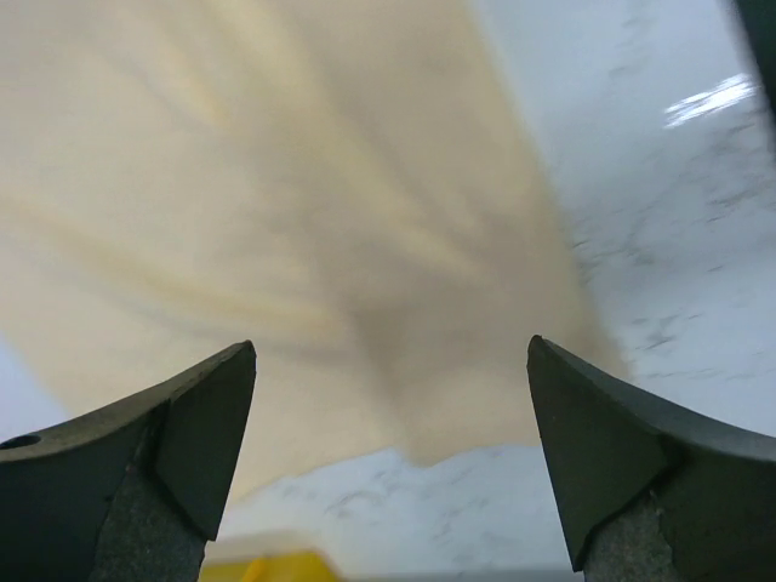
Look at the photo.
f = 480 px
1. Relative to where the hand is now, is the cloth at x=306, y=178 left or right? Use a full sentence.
With respect to the fingers, the cloth at x=306, y=178 is located on the left.
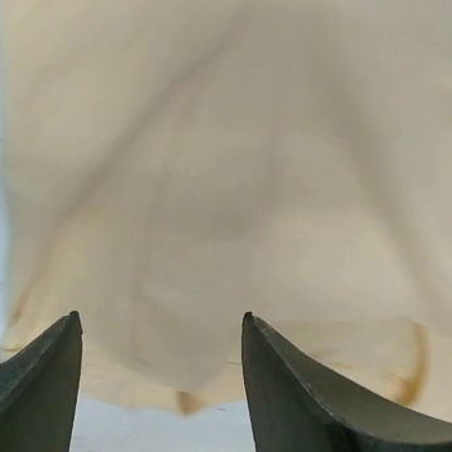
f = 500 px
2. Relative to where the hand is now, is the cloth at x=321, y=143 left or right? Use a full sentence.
With respect to the fingers, the cloth at x=321, y=143 is located on the right.
